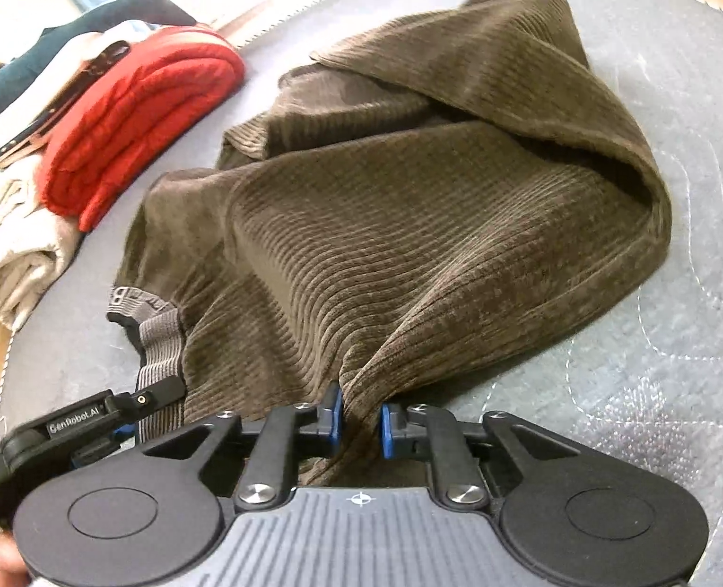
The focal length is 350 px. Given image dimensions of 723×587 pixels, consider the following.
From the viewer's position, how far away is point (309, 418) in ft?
0.315

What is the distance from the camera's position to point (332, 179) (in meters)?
0.231

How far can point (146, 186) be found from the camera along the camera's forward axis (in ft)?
1.957

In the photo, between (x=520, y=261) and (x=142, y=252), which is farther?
(x=142, y=252)

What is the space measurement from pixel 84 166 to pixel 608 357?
93.1 cm

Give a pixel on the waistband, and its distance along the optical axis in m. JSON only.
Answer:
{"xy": [158, 341], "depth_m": 0.260}

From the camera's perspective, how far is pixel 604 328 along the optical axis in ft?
0.474

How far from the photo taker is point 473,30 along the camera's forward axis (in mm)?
206

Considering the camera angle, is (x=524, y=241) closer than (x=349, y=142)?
Yes

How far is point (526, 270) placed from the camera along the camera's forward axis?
16.1 cm

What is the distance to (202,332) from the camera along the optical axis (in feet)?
0.791

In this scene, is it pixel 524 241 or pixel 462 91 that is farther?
pixel 462 91

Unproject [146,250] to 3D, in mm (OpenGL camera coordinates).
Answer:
(-246, 52, -350)

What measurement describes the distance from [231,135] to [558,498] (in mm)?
459

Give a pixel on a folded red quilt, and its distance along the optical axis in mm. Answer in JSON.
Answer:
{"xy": [134, 118], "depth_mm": 569}

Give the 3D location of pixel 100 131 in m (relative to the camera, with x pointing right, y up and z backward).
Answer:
(-0.552, 0.353, -0.540)

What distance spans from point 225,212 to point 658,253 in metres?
0.295

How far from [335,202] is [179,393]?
171 mm

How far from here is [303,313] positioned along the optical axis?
191mm
